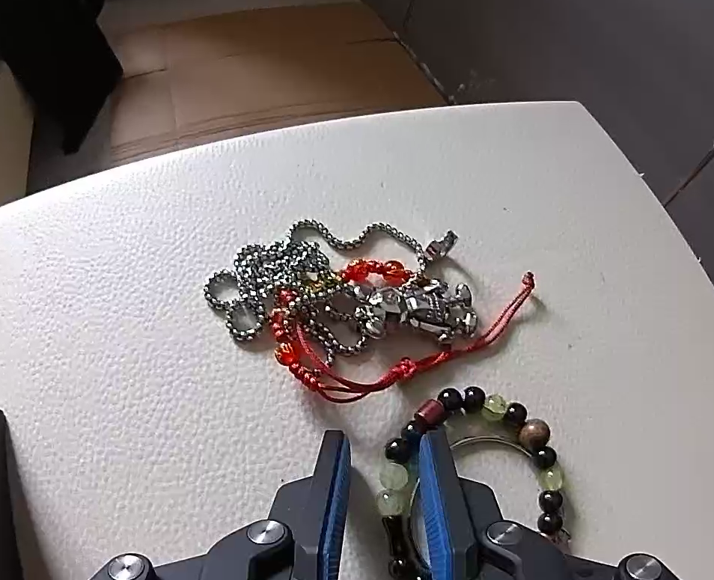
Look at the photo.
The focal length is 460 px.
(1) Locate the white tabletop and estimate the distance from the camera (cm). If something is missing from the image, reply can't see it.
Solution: <93, 284>, 13.8 centimetres
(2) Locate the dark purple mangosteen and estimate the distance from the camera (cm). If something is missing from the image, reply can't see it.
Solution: can't see it
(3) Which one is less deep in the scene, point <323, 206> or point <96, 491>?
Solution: Point <96, 491>.
